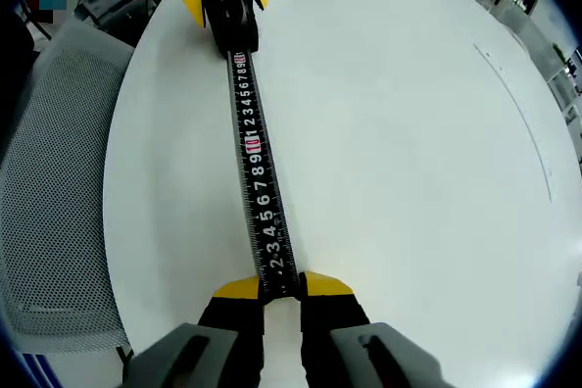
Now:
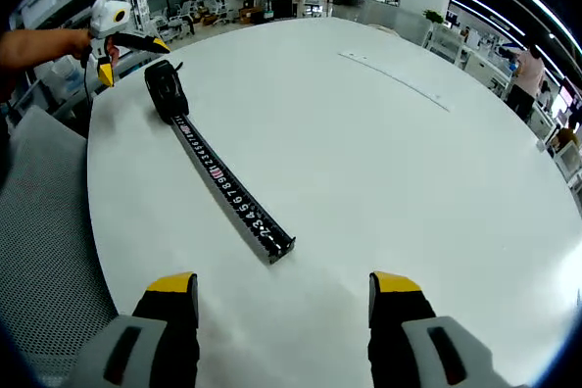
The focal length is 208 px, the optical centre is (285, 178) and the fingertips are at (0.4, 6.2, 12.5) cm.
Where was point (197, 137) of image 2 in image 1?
[251, 86]
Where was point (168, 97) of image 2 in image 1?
[232, 22]
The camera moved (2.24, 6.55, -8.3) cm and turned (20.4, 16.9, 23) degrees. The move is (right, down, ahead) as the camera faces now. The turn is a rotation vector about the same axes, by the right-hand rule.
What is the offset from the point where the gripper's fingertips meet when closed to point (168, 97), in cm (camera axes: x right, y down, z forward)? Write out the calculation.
In image 1: (232, 22)
Lens distortion: too large to triangulate
Estimated depth ≈ 24.1 cm
Right of the camera ≈ -16.5 cm
Down from the camera ≈ -11.4 cm
From the fingertips = (right, down, depth) - fingertips = (-16.5, -11.4, 24.1) - (0.4, 6.2, 12.5) = (-16.9, -17.6, 11.6) cm
Is that point where the fingertips would close? no
